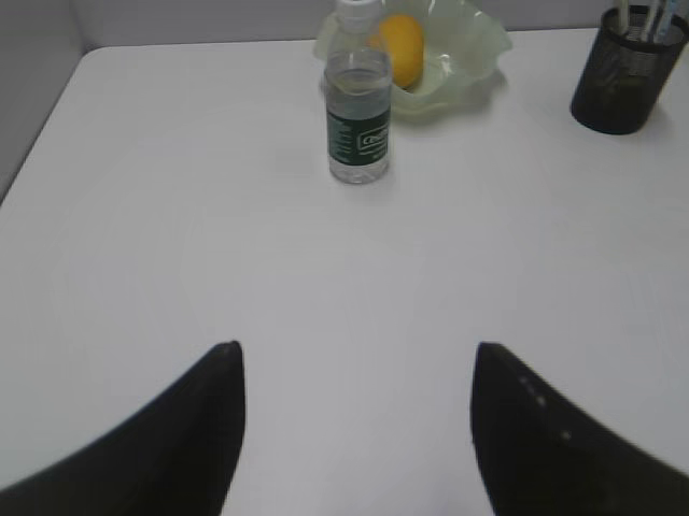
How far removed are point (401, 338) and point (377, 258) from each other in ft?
0.260

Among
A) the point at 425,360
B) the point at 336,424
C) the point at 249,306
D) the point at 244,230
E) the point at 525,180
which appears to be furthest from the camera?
the point at 525,180

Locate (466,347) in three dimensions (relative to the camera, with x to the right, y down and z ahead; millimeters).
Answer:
(89, 80, 389)

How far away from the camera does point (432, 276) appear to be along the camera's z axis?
433 mm

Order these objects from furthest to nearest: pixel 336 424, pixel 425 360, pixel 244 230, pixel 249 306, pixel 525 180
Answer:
1. pixel 525 180
2. pixel 244 230
3. pixel 249 306
4. pixel 425 360
5. pixel 336 424

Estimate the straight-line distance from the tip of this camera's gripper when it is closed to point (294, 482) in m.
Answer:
0.241

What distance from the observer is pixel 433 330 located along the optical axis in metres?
0.399

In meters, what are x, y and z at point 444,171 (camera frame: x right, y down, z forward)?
(0.098, -0.067, 0.521)

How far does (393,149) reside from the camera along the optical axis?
0.544 m

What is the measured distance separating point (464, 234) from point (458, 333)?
0.102 m

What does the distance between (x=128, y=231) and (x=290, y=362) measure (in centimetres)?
20.1

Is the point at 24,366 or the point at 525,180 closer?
the point at 24,366

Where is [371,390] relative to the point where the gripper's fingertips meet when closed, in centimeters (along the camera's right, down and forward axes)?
(1.7, 7.3, 24.7)

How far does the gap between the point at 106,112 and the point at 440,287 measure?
16.62 inches

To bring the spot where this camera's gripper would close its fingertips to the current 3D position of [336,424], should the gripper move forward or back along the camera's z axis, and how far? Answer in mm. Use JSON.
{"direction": "forward", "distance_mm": 231}

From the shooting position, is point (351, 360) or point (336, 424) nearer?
point (336, 424)

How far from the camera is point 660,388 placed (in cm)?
36.6

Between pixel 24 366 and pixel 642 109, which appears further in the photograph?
pixel 642 109

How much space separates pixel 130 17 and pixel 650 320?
0.657 m

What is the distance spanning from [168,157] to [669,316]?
1.533 feet

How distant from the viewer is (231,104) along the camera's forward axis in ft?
1.975

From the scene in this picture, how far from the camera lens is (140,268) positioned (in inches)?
17.46

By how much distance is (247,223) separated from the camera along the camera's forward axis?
0.477m

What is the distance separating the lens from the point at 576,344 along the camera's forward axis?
0.390 meters

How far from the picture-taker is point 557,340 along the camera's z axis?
15.46 inches

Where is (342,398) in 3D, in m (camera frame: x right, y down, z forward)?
(-0.001, 0.109, 0.364)

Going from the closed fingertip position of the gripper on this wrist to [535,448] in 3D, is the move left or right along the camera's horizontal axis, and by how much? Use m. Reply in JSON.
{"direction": "right", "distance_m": 0.028}
